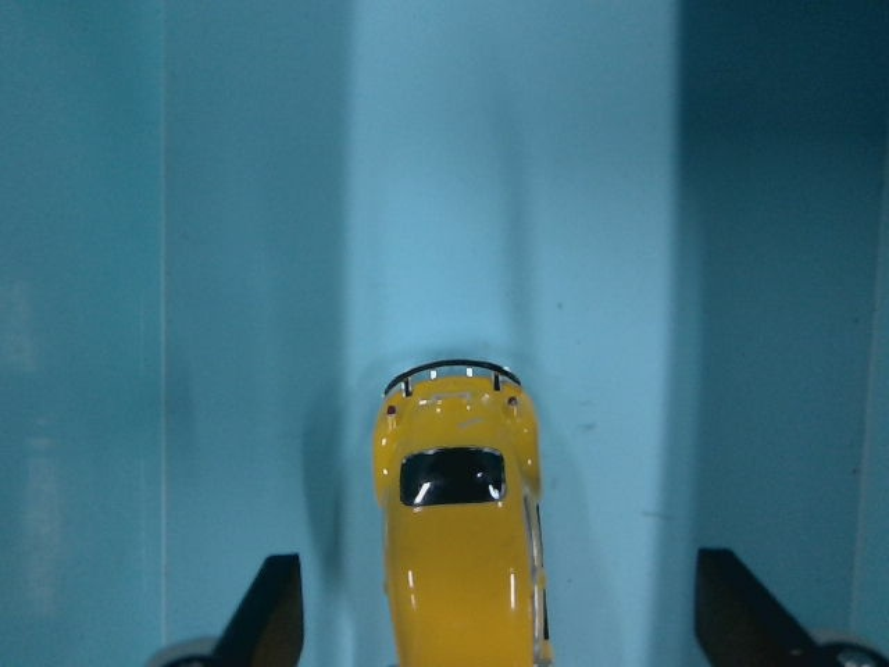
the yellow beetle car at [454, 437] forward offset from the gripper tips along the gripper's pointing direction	0.5 inches
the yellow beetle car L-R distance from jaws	left by 0.4 inches
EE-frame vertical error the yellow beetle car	up by 1.2 inches
